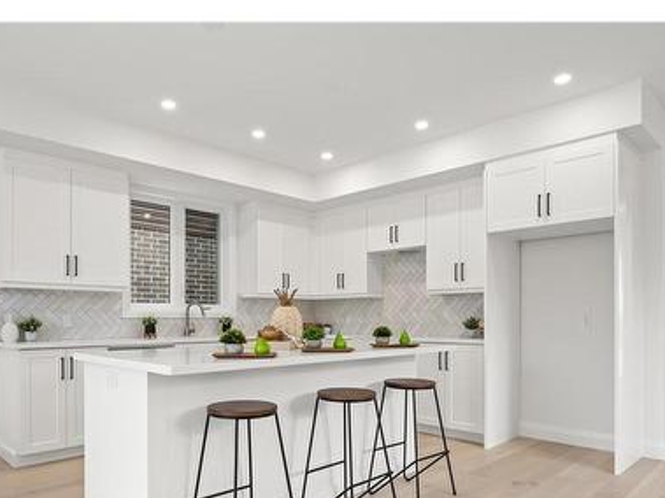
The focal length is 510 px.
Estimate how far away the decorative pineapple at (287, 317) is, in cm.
302.9
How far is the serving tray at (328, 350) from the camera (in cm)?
291.7
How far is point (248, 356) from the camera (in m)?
2.47
